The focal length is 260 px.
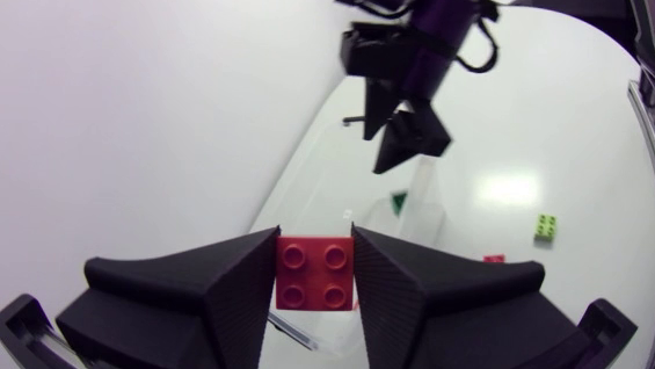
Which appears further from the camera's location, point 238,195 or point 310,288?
point 238,195

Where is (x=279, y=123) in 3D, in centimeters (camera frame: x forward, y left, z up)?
(72.5, 13.5, 17.3)

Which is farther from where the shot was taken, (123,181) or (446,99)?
(446,99)

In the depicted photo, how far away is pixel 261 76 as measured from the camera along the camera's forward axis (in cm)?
66.0

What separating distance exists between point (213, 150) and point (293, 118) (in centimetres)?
27.9

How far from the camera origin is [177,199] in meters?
0.513

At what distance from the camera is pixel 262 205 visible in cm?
69.7

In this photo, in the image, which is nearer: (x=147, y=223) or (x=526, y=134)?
(x=526, y=134)

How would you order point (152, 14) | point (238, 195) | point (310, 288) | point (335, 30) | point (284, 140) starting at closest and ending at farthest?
point (310, 288)
point (152, 14)
point (238, 195)
point (284, 140)
point (335, 30)

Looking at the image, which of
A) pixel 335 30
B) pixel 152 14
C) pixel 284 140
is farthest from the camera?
pixel 335 30

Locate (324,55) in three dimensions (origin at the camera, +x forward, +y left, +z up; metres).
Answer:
(0.847, 0.009, 0.454)

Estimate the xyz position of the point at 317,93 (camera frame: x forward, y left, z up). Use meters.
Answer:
(0.835, 0.033, 0.301)

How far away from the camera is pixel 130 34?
0.371 metres

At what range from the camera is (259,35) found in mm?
635

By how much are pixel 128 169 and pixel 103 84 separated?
0.187m

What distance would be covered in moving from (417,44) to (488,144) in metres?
0.302

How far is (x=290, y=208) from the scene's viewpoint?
360 mm

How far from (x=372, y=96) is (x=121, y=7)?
0.567 metres

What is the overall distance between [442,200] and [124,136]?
2.000 ft

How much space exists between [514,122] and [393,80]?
34.1cm

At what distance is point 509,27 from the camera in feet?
1.761

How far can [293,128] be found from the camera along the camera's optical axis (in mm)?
767

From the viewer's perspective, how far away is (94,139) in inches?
13.93
